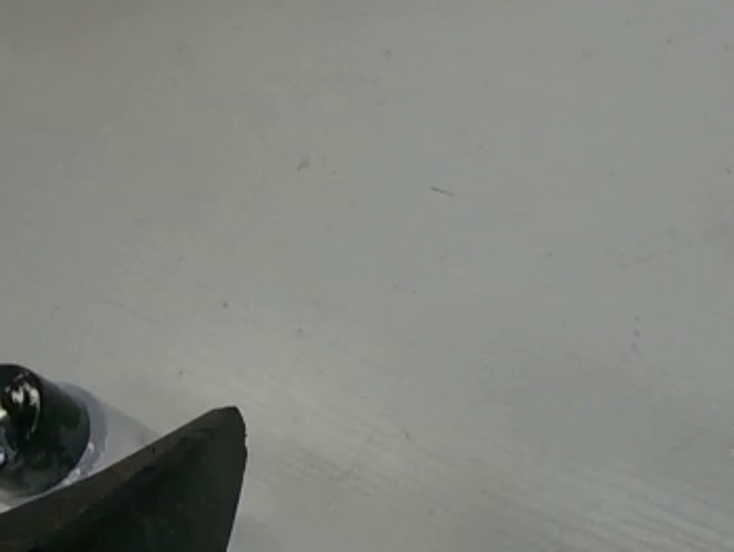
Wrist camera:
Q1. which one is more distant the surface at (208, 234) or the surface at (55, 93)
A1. The surface at (55, 93).

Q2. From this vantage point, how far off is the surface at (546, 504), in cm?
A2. About 24.9 cm.

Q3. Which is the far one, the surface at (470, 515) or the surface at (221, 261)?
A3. The surface at (221, 261).

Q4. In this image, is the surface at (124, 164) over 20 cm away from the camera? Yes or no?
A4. Yes.

